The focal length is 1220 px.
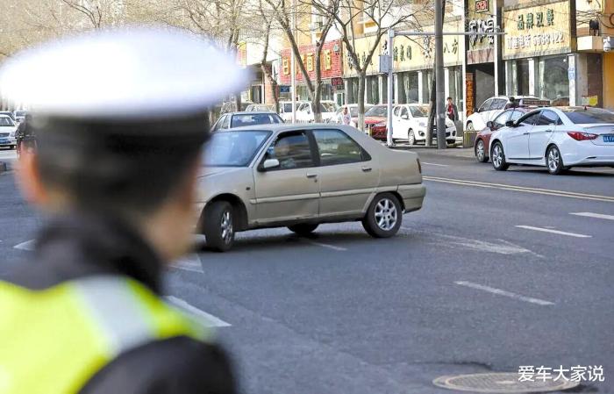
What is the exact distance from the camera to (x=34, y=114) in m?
1.43

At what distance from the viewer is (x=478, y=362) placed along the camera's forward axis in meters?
7.65

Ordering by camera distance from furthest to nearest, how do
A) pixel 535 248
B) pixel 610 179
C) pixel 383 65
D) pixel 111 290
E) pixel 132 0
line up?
1. pixel 132 0
2. pixel 383 65
3. pixel 610 179
4. pixel 535 248
5. pixel 111 290

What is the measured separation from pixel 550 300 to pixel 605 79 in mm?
36040

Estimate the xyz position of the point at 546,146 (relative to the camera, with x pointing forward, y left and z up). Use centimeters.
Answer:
(2569, -504, 105)

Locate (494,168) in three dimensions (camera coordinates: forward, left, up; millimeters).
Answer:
(28328, -4358, 653)

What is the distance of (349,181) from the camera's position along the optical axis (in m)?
14.4

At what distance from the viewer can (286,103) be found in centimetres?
6353

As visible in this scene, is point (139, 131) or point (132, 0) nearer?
point (139, 131)

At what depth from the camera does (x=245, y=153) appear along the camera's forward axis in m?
13.9

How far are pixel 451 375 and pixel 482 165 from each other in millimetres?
23419

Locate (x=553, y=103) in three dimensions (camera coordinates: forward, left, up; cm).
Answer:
(4219, -853, 325)

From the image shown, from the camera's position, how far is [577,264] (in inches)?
472

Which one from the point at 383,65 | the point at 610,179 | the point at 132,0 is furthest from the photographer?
the point at 132,0

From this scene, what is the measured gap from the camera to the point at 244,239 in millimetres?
14852

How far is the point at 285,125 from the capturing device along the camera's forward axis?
14.5m

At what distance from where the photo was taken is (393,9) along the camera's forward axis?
58812 millimetres

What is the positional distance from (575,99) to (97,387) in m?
43.9

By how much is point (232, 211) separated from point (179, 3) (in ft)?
153

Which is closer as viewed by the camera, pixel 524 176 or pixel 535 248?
pixel 535 248

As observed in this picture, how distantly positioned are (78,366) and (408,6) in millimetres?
56470

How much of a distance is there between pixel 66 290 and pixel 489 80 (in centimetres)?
5067
